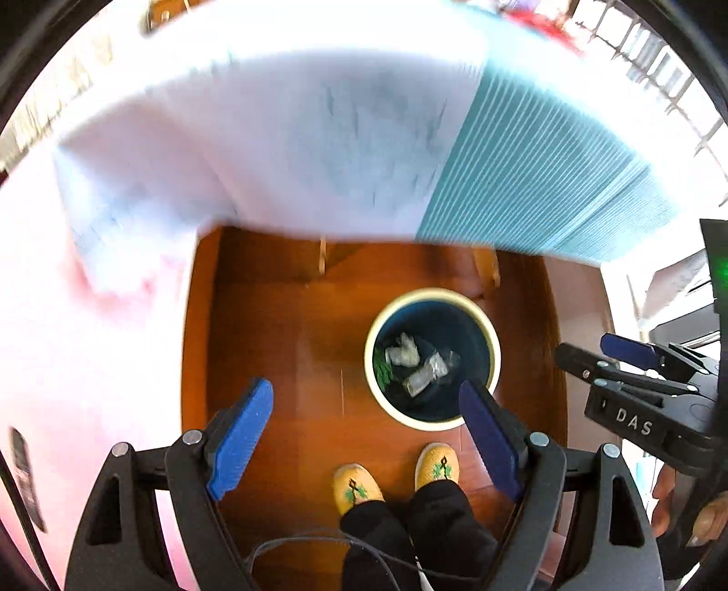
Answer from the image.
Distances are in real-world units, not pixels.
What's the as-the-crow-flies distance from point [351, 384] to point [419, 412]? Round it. 20 cm
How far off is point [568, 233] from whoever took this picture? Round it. 17 cm
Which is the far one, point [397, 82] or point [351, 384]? point [351, 384]
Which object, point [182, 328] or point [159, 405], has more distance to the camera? point [182, 328]
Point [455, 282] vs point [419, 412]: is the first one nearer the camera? nope
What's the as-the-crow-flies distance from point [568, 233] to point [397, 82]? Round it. 18 cm
